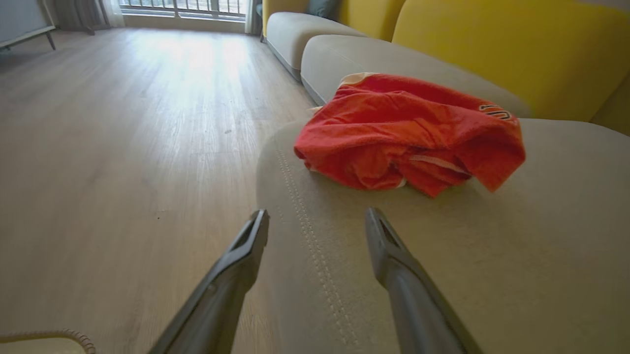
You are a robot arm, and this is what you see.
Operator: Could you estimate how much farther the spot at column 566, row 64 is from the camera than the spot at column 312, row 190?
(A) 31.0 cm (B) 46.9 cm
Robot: B
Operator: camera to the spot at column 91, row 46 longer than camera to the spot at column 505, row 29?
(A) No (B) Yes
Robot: B
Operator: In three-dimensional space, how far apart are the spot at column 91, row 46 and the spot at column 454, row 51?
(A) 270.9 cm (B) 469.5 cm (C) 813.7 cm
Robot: A
